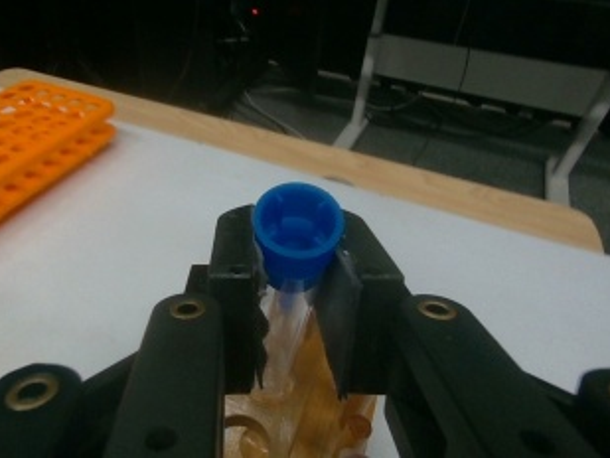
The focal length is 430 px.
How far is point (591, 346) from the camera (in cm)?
28.6
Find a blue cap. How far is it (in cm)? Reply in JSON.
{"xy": [299, 216], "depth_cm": 9.5}
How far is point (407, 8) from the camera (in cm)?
165.9
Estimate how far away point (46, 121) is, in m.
0.410
